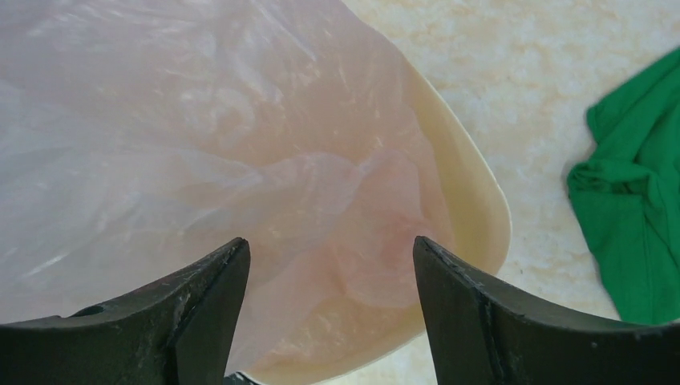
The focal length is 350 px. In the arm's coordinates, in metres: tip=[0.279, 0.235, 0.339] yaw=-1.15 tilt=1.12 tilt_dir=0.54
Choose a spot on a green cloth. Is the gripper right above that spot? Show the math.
Green cloth: at (624, 184)
Where the gripper would land: (392, 267)
Gap right in the picture ≈ 0.272 m
Gap up in the picture ≈ 0.089 m
Picture right, in the arm's axes = (cos(yaw), sin(yaw)) = (cos(-1.15), sin(-1.15)) = (0.408, -0.913)
Picture up, in the arm's axes = (-sin(yaw), cos(yaw)) = (0.913, 0.408)
Move = gap right × picture right + gap up × picture up = 0.272 × (0.408, -0.913) + 0.089 × (0.913, 0.408) = (0.192, -0.212) m
Target = tip + move = (0.279, 0.235) + (0.192, -0.212) = (0.471, 0.023) m
Length of the move = √(0.192² + (-0.212)²) = 0.286 m
Lined up (within 0.02 m)? 0.286 ≥ 0.02, so no
